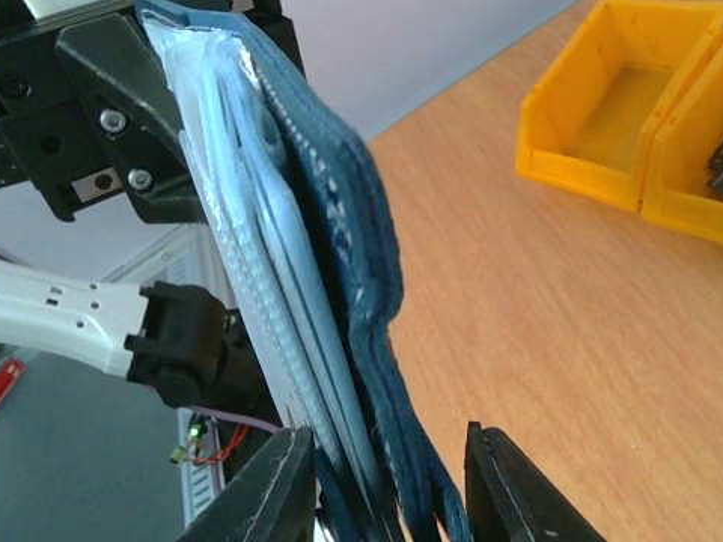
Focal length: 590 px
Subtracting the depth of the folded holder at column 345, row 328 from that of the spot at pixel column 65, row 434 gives 62 cm.
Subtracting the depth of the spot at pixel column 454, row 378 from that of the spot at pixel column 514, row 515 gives -42 cm.
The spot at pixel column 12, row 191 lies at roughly 71 cm from the camera.
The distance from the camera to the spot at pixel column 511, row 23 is 73 cm.
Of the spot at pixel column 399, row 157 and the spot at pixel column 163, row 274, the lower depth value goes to the spot at pixel column 399, row 157.
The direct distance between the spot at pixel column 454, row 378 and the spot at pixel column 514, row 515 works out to 43 cm.
